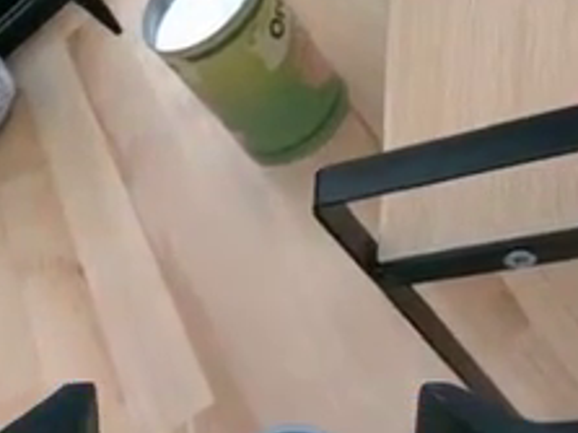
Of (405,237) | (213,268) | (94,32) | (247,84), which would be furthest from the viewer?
(94,32)

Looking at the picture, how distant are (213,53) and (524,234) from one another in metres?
0.22

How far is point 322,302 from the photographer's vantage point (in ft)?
1.34

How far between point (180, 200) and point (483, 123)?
289mm

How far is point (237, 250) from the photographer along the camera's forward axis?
45.1 centimetres

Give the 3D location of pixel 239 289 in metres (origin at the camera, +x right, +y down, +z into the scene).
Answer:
(-0.027, 0.038, 0.436)

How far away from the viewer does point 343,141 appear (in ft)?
1.50

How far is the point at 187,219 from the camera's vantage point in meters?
0.48

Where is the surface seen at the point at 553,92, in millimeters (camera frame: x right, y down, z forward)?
(65, -31, 223)

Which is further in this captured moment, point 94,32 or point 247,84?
point 94,32

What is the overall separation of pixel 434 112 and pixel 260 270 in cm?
21.4

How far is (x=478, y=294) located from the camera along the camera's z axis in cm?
37.2

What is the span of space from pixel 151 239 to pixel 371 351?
0.544 ft

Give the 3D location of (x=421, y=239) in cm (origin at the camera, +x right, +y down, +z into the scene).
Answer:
(3.2, 0.6, 21.7)

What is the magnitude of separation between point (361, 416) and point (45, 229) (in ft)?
0.89

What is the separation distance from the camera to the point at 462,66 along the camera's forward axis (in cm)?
24.2

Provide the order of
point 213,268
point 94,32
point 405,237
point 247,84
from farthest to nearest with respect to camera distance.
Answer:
point 94,32, point 213,268, point 247,84, point 405,237

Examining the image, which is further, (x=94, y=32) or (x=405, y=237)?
(x=94, y=32)

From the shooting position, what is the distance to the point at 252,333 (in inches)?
16.41

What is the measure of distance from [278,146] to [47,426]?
14.76 inches

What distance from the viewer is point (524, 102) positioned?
22.5 centimetres

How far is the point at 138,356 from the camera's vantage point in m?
0.44

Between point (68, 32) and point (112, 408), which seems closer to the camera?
point (112, 408)
